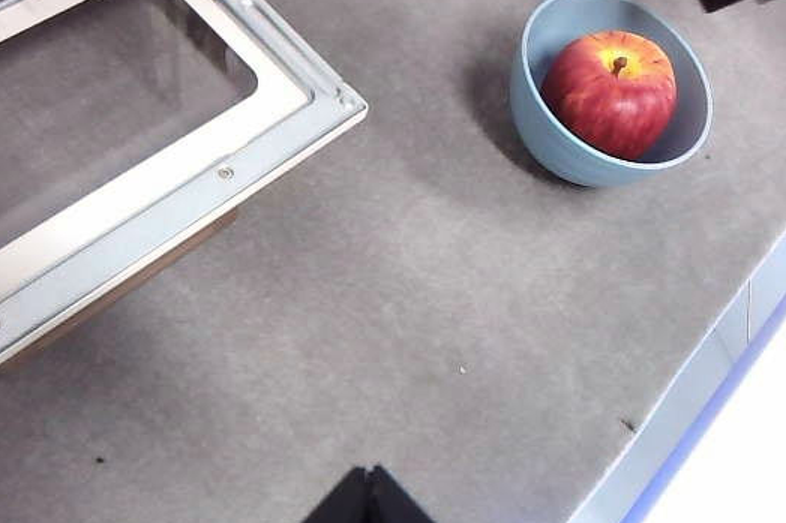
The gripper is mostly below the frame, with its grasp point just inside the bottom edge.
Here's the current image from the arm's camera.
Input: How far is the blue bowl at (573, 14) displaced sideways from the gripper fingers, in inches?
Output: Right 4.9 in.
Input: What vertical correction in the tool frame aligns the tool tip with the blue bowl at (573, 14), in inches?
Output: Up 4.6 in.
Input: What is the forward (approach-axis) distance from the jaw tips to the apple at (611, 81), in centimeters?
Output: 30.2 cm.
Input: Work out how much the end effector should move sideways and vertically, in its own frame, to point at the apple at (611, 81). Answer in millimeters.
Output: Right 134 mm, up 79 mm.
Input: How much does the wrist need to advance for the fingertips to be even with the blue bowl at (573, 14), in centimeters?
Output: 35.2 cm.
